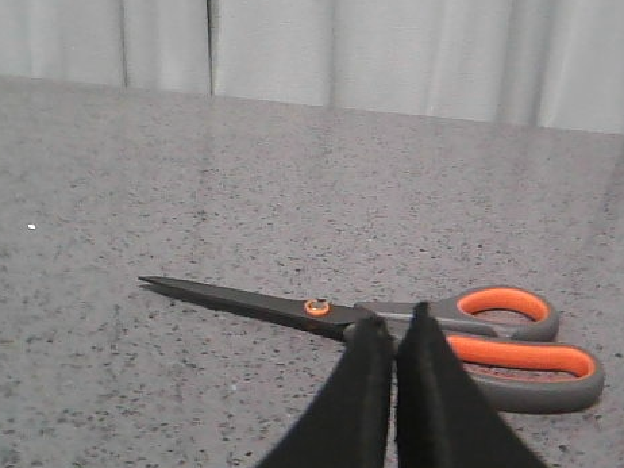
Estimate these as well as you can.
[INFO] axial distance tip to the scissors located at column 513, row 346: 13.7 cm.
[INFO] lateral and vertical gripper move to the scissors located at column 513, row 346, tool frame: Right by 5.0 cm, down by 9.2 cm.
